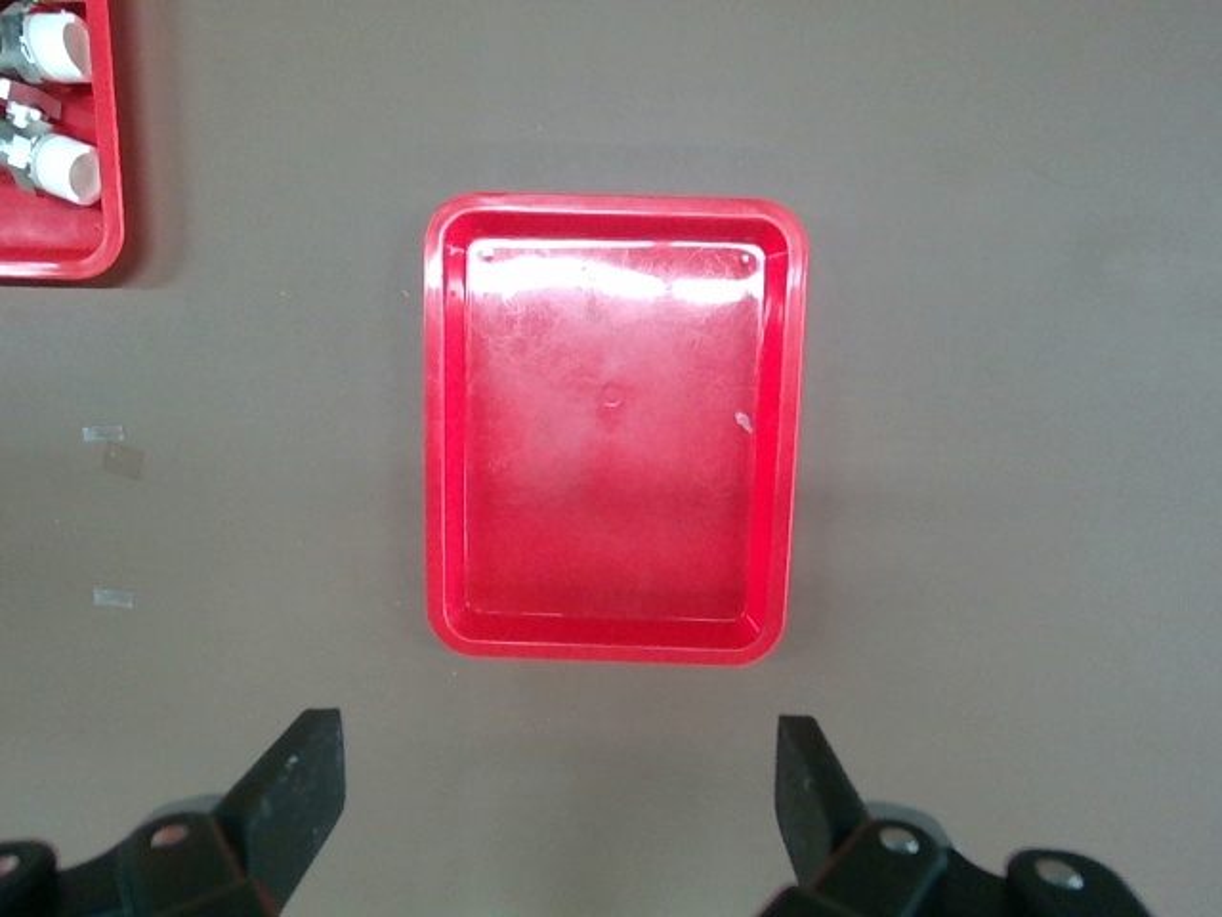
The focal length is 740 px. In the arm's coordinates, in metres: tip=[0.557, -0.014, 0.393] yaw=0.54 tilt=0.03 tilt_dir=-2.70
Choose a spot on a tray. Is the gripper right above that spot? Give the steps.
Tray: pixel (613, 339)
Where the gripper would land: (614, 481)
Gap right in the picture ~ 0.002 m
Gap up in the picture ~ 0.106 m
Picture right, in the arm's axes = (cos(yaw), sin(yaw)) = (cos(0.54), sin(0.54)) = (0.858, 0.514)
Picture up, in the arm's axes = (-sin(yaw), cos(yaw)) = (-0.514, 0.858)
Move = gap right * picture right + gap up * picture up = 0.002 * (0.858, 0.514) + 0.106 * (-0.514, 0.858) = (-0.053, 0.092) m
New position = tip + move = (0.557, -0.014) + (-0.053, 0.092) = (0.504, 0.078) m
Length of the move = sqrt((-0.053)**2 + 0.092**2) = 0.106 m
Lined up (within 0.02 m)? 0.106 >= 0.02, so no
